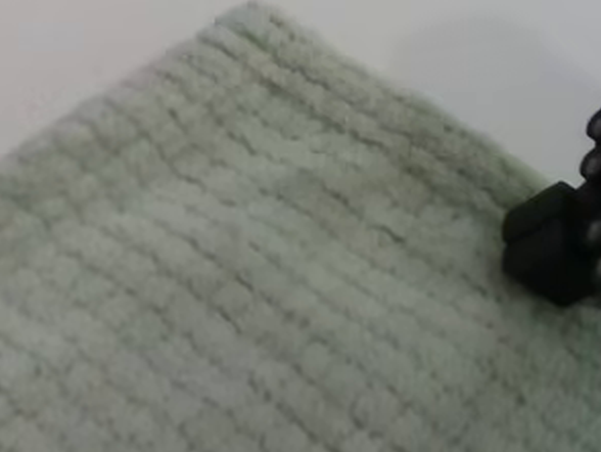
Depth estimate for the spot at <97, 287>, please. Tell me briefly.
Its depth is about 27.1 cm.

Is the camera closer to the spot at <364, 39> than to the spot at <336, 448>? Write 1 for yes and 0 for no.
0

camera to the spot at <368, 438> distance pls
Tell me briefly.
Looks like 25.0 cm.

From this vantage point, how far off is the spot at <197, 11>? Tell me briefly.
Close to 34.2 cm.

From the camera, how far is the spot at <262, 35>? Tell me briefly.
Depth: 31.7 cm.

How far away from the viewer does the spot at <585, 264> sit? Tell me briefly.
Roughly 25.2 cm from the viewpoint.

